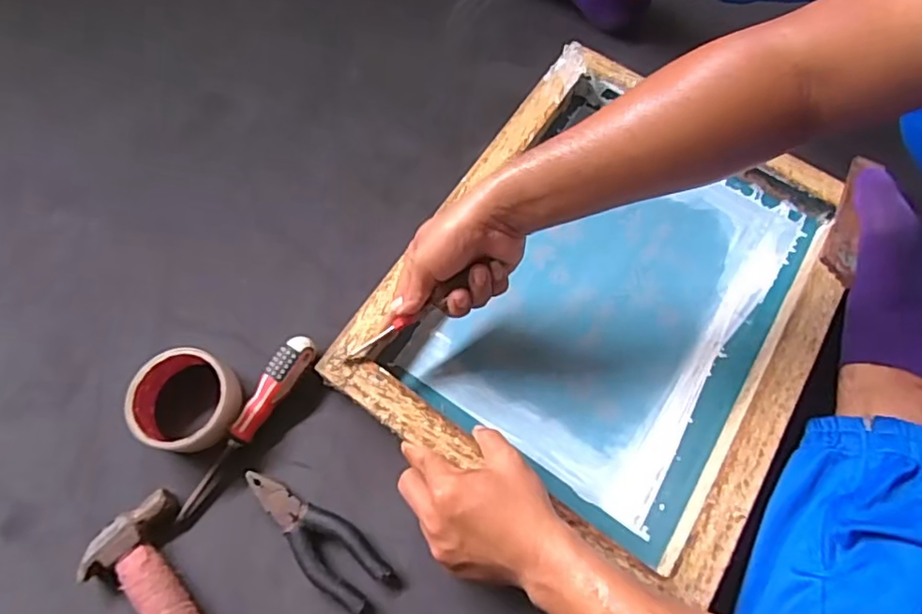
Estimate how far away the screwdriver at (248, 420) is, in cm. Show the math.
Edges: (313, 342), (176, 520)
Real size across the line of sight ≈ 20.6 cm
Apparent size = √((313 − 176)² + (520 − 342)²) = 225 px
Focal length ≈ 580 px
Depth = focal length × real size / apparent size = 580 × 20.6 / 225 = 53.1 cm
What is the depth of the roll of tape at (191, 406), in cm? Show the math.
Edges: (124, 400), (243, 399)
Real size across the line of sight ≈ 10.9 cm
Apparent size = √((243 − 124)² + (400 − 399)²) = 119 px
Depth = focal length × real size / apparent size = 580 × 10.9 / 119 = 53.1 cm
